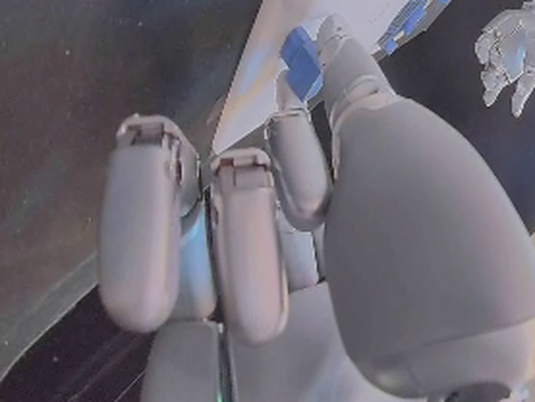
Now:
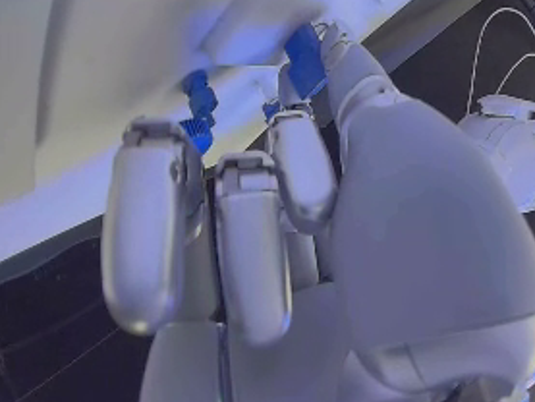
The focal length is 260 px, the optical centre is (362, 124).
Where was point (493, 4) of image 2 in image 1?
out of view
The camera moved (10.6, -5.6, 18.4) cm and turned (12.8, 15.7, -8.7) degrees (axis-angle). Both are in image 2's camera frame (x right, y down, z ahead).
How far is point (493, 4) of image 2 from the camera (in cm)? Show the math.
Same point in image 1: out of view, so can't triangulate
Depth: about 62.3 cm
